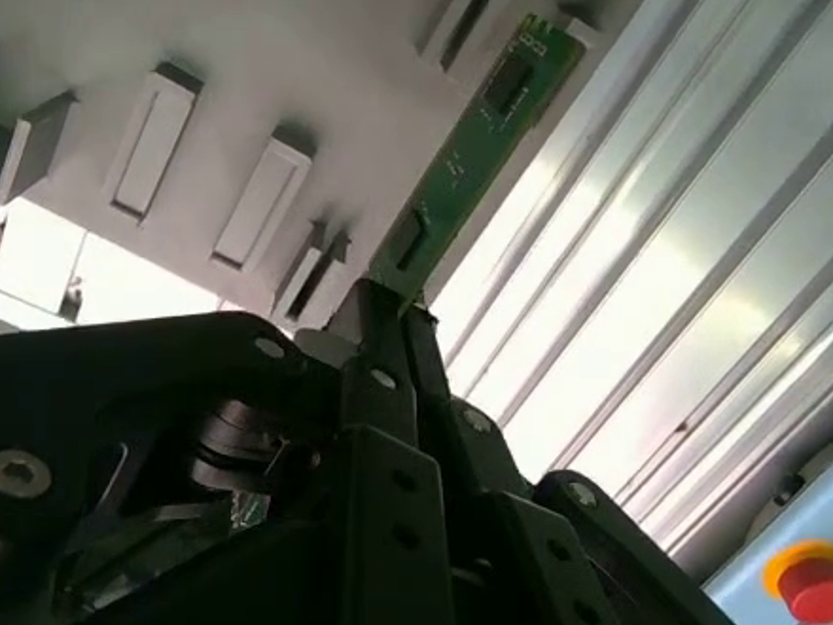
If the image is split into two equal columns numbered 0 and 1 from the left, which holds the red button at (818, 591), column 1 or column 0?

column 1

Which half of the photo should I crop off to keep the red button at (818, 591), left or right?

left

